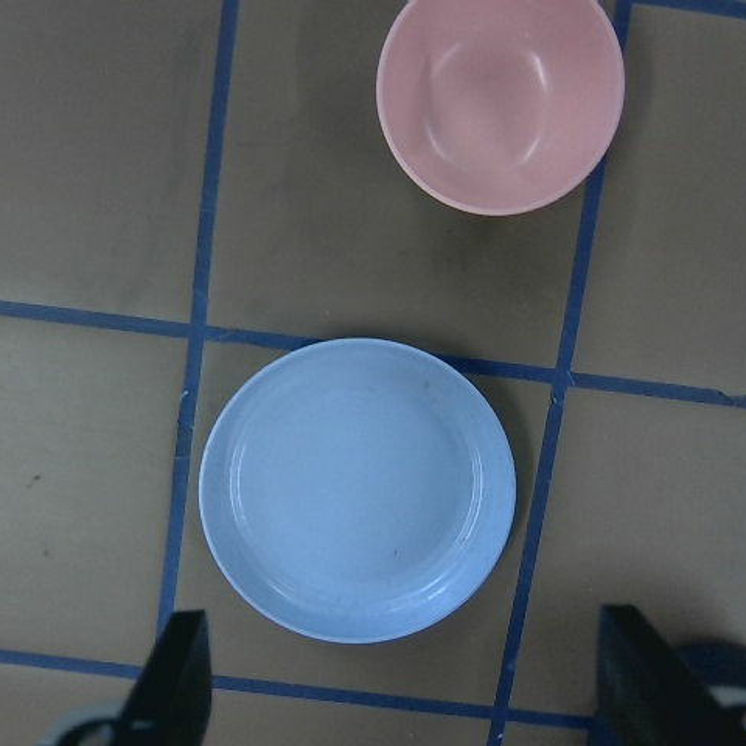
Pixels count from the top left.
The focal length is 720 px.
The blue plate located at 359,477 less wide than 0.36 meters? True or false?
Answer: true
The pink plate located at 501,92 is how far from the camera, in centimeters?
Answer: 43.7 centimeters
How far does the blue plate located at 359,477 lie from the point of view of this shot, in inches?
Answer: 18.9 inches
